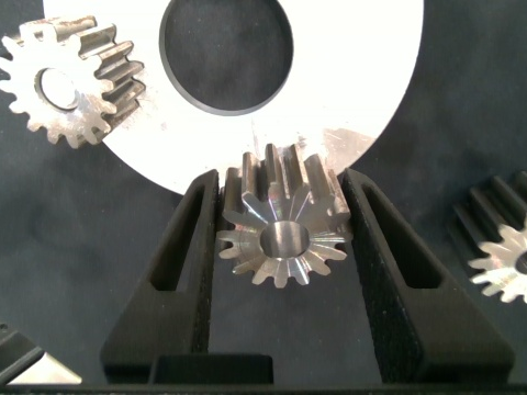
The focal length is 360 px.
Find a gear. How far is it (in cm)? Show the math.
Pixel: (74, 87)
Endpoints: (26, 112), (115, 32)
Apparent size = sqrt((115 - 26)^2 + (112 - 32)^2) = 120 px
True size ≈ 4.3 cm
Depth = focal length * true size / apparent size = 360 * 4.3 / 120 = 12.9 cm
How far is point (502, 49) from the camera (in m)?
0.130
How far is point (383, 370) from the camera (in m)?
0.084
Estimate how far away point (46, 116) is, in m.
0.125
